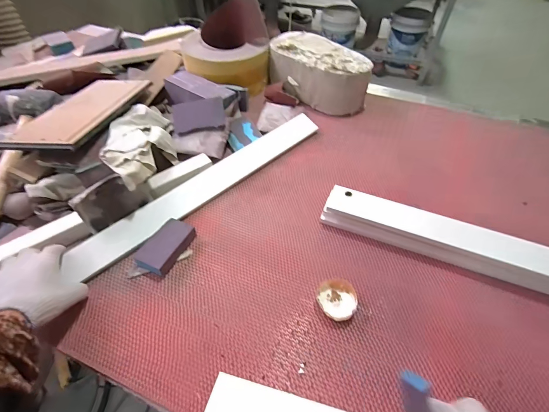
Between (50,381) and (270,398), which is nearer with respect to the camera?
(270,398)

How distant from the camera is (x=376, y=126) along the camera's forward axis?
0.778 m

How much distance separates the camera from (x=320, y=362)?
426mm

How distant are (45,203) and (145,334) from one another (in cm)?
31.7

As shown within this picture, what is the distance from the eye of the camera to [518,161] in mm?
721

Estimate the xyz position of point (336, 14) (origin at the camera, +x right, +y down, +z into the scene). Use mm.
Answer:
(425, -1309, 2044)

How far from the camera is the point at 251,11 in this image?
31.42 inches

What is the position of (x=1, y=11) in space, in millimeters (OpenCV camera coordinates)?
(-940, -672, 1029)

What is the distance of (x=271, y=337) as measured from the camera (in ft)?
1.466

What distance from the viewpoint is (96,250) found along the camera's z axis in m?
0.511

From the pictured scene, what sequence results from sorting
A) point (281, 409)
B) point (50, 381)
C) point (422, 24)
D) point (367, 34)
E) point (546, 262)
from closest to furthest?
point (281, 409)
point (546, 262)
point (50, 381)
point (422, 24)
point (367, 34)

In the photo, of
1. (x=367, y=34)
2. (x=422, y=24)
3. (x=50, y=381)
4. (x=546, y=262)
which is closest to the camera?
(x=546, y=262)

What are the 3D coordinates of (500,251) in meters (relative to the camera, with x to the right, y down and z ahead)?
(0.364, 0.073, 0.483)

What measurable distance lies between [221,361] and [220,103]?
1.733 ft

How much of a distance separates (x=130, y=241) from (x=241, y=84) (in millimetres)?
516

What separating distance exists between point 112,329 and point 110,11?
1844mm

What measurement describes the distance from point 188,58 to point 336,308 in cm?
72.9

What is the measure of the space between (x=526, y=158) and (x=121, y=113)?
0.938m

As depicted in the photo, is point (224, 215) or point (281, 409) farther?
point (224, 215)

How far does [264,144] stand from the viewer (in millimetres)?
688

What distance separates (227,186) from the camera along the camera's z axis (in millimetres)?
623

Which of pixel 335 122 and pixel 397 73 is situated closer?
pixel 335 122

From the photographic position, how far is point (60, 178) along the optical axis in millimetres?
553
